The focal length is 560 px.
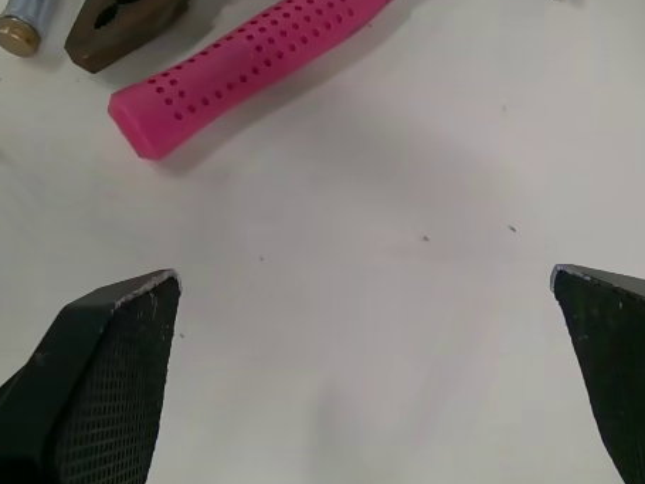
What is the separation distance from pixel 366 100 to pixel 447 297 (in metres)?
0.07

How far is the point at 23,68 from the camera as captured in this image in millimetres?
174

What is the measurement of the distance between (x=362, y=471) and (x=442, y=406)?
2.8cm

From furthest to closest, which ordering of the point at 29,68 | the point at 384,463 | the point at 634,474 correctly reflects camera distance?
the point at 29,68
the point at 384,463
the point at 634,474

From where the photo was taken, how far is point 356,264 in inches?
6.49

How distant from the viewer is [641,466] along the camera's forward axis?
0.08 m

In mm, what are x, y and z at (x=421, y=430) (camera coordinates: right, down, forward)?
(26, 50, 150)

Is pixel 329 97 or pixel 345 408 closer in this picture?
pixel 345 408

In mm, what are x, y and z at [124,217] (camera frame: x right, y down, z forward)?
(-58, -7, 162)

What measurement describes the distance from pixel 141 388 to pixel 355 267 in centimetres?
9.2

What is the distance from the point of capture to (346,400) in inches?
5.95

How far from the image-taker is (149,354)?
0.281 feet

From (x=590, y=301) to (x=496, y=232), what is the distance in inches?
3.28

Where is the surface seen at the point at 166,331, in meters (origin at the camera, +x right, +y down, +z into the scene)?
(-0.027, 0.015, 0.096)

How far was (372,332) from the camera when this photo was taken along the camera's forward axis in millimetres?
158

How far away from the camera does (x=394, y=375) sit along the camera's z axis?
154mm

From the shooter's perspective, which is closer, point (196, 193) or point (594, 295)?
point (594, 295)

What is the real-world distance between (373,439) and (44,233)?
0.357 ft

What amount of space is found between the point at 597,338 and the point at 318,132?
11.3 cm

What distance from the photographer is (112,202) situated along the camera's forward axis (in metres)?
0.16

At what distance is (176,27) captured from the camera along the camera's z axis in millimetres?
185

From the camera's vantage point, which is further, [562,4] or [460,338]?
[562,4]

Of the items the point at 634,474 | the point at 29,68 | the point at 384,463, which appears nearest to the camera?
the point at 634,474
